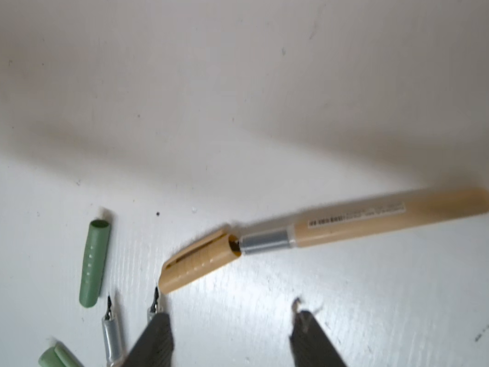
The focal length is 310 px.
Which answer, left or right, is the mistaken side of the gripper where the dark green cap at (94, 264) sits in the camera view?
right
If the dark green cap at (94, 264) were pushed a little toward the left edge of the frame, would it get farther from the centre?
yes
